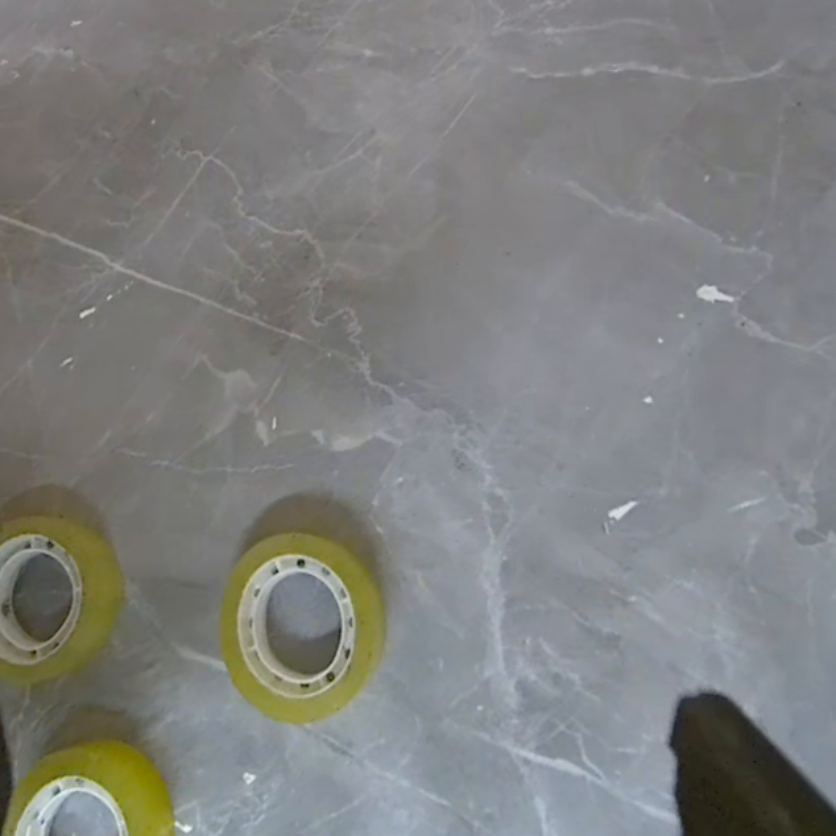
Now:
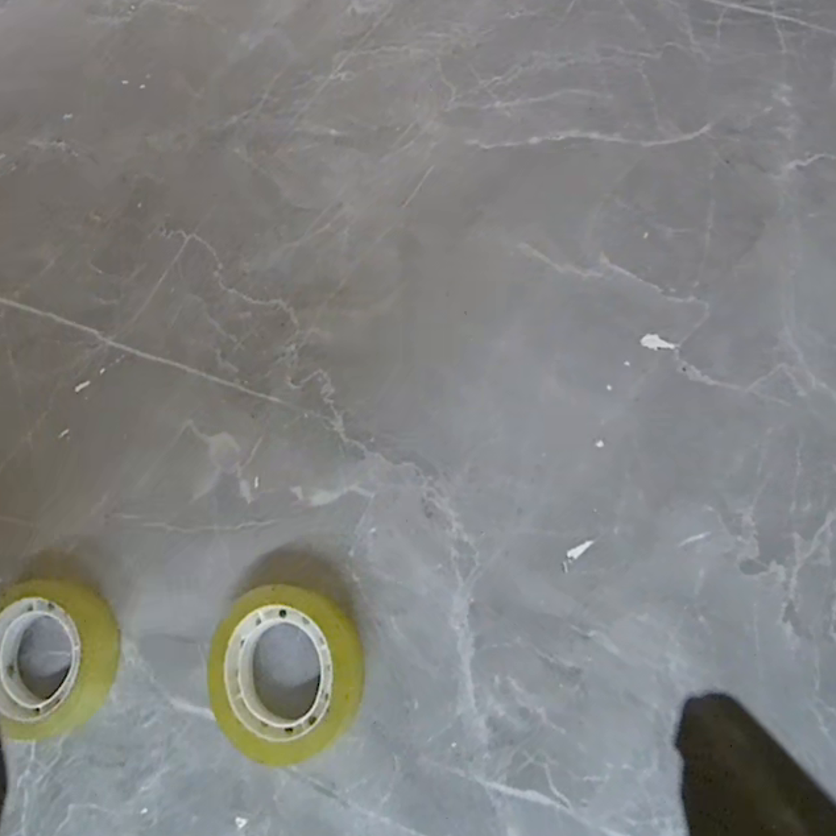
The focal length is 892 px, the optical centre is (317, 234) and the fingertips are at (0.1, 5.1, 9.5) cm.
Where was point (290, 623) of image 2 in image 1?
[309, 574]
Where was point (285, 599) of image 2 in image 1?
[304, 548]
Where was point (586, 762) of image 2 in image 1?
[621, 733]
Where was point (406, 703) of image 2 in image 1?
[430, 663]
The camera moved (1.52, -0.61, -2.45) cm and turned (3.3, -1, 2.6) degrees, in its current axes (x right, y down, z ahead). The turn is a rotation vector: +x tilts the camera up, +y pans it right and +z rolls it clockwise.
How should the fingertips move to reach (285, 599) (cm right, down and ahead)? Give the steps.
In image 1: (304, 548)
Lens distortion: small
With the camera's turn undone = (304, 548) rotated by (-3.3, 1, -2.6) degrees = (335, 607)
Disparity in x = 335 - 285 = 50 px
Pixels from centre = 335 - 317 = 18 px
Depth = (focal length * move right - pixels from centre * move ahead) / disparity = (892 * 1.52 - 18 * (-2.45)) / 50 = (1355.84 - (-44.1)) / 50 = 1399.94 / 50 = 28.0 cm
Right of the camera: about -1.0 cm
Down from the camera: about 10.7 cm
From the fingertips = (right, down, depth) - fingertips = (-1.0, 10.7, 28.0) - (0.1, 5.1, 9.5) = (-1.1, 5.6, 18.5) cm
Between the fingers? no
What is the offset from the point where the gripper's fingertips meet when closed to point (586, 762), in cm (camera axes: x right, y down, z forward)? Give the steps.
In image 1: (621, 733)
Lens distortion: small
With the camera's turn undone = (621, 733) rotated by (-3.3, 1, -2.6) degrees = (674, 791)
Disparity in x = 674 - 586 = 88 px
Pixels from centre = 674 - 317 = 357 px
Depth = (focal length * move right - pixels from centre * move ahead) / disparity = (892 * 1.52 - 357 * (-2.45)) / 88 = (1355.84 - (-874.65)) / 88 = 2230.49 / 88 = 25.3 cm
Right of the camera: about 7.5 cm
Down from the camera: about 14.0 cm
From the fingertips = (right, down, depth) - fingertips = (7.5, 14.0, 25.3) - (0.1, 5.1, 9.5) = (7.4, 8.9, 15.8) cm
Between the fingers? no
